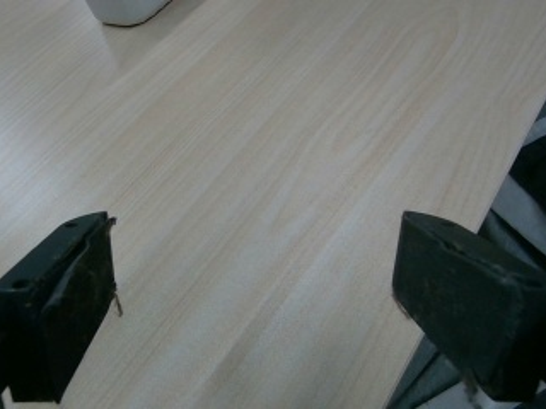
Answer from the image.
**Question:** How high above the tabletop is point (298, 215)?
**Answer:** 0 mm.

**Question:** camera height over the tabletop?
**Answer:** 139 mm.

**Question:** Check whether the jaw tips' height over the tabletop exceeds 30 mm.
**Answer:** Yes.

